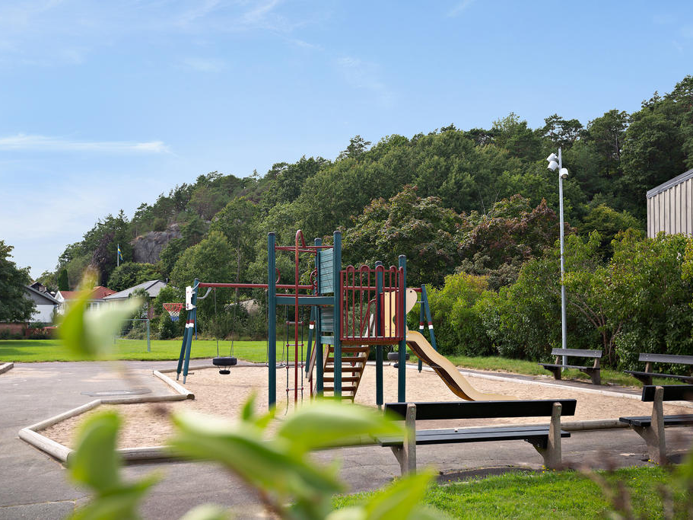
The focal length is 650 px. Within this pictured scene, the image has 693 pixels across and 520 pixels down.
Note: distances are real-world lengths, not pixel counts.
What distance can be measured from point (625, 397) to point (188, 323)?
32.9 ft

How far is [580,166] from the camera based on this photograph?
5185cm

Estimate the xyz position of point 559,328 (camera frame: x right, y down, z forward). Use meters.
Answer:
(6.37, 2.05, 19.42)

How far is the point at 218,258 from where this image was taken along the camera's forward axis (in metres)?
57.7

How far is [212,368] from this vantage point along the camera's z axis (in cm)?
2109

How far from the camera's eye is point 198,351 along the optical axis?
2943 centimetres

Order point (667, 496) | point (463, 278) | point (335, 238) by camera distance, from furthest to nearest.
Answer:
1. point (463, 278)
2. point (335, 238)
3. point (667, 496)

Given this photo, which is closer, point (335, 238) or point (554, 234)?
point (335, 238)

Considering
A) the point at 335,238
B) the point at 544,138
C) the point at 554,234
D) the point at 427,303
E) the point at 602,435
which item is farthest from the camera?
the point at 544,138

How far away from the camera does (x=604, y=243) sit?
41714mm

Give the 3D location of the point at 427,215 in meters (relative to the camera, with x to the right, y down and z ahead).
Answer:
(4.75, -2.62, 37.84)

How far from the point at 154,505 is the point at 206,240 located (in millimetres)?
55281

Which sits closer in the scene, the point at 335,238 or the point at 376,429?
the point at 376,429

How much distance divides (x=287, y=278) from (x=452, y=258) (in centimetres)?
1727

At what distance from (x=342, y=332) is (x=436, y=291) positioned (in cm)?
1583

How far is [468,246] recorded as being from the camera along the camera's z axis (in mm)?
35442

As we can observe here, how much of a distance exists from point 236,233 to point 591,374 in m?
50.9

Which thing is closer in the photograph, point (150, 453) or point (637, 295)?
point (150, 453)

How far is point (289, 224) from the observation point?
52.4 metres

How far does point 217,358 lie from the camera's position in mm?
16108

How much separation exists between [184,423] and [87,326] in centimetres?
12

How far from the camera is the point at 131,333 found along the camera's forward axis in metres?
46.4

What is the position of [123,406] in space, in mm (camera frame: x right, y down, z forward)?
(-3950, 2588, 11464)
